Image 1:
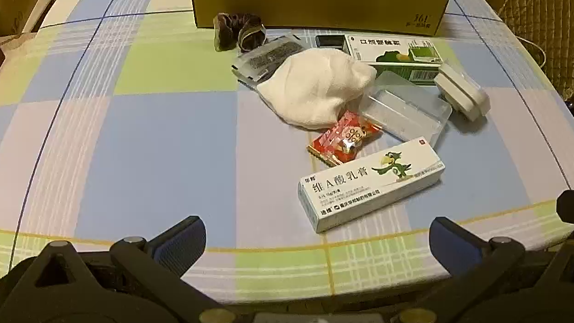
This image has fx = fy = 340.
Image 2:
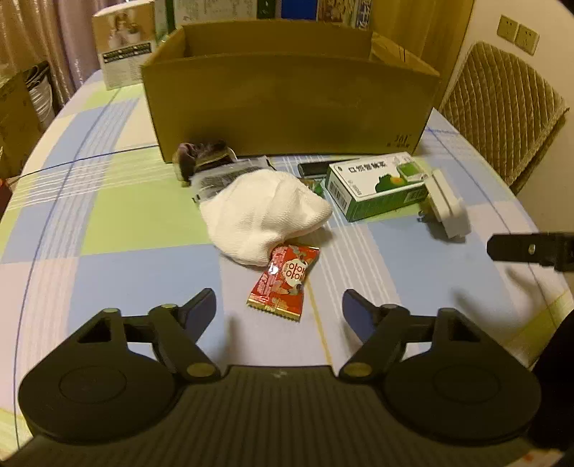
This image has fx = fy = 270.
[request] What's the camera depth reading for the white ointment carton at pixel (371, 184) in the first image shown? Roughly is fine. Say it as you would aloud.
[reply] twenty-seven centimetres
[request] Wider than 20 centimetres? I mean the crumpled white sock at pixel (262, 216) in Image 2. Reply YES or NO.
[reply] NO
